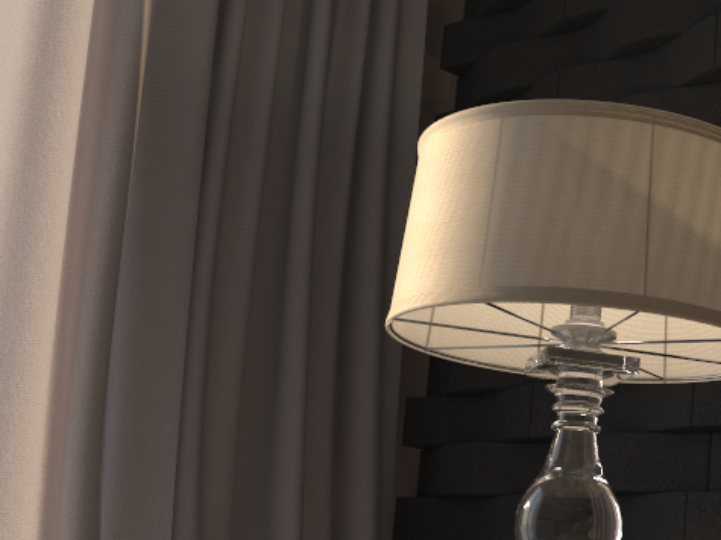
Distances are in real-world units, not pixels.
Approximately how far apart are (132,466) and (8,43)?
28.5 inches

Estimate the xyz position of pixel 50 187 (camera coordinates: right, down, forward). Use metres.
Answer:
(-0.49, -0.13, 2.34)

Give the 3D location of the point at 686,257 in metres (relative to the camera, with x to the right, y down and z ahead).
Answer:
(0.34, -0.02, 1.38)

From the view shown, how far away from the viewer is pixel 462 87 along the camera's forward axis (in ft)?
9.38

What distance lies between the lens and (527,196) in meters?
1.41

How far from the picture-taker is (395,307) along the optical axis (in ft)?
5.00

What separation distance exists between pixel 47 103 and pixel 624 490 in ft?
3.74

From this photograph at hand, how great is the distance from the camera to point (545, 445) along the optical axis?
93.7 inches

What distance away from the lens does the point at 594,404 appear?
1536 mm

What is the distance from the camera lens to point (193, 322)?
97.9 inches

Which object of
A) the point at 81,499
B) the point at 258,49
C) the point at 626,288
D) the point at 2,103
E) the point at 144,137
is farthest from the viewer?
the point at 258,49

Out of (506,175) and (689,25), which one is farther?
(689,25)

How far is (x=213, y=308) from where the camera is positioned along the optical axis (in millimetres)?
2550

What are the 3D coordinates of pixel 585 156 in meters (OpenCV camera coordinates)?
(0.23, -0.12, 1.40)

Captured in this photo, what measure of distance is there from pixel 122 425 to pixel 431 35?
1205mm

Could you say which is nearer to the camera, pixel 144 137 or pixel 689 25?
pixel 689 25

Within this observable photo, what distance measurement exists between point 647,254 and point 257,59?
1477 millimetres

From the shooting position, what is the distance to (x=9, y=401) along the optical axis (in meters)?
2.25

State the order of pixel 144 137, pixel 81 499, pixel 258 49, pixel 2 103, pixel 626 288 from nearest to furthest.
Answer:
pixel 626 288 < pixel 81 499 < pixel 2 103 < pixel 144 137 < pixel 258 49

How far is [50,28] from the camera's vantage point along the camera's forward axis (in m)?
2.42

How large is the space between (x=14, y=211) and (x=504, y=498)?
944 millimetres

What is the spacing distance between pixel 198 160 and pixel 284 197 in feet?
0.83

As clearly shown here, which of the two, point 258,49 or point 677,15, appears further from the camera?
point 258,49
